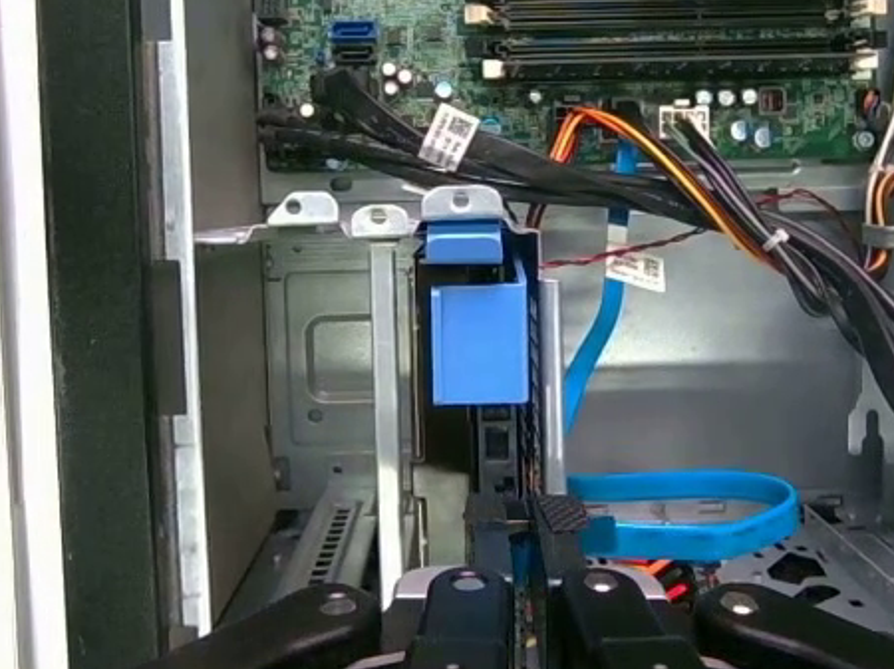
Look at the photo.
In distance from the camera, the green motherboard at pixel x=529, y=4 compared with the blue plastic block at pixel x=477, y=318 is farther.
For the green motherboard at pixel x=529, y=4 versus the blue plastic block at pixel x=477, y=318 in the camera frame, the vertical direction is up.
